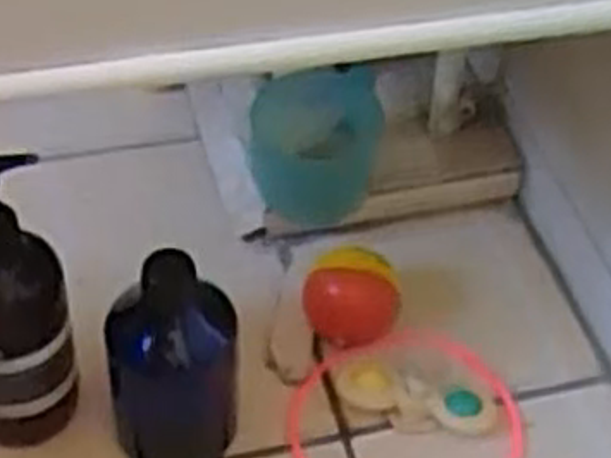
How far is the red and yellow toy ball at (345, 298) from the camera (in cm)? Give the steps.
Endpoints: (351, 245), (351, 350)
Actual span ≈ 7.3 cm
Span in the image = 350 - 245 = 105 px
Focal length ≈ 1220 px
Distance = focal length * actual span / span in the image = 1220 * 7.3 / 105 = 84.8 cm
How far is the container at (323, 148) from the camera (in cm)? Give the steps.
Endpoints: (315, 68), (315, 230)
Actual span ≈ 12.3 cm
Span in the image = 230 - 68 = 162 px
Distance = focal length * actual span / span in the image = 1220 * 12.3 / 162 = 92.6 cm
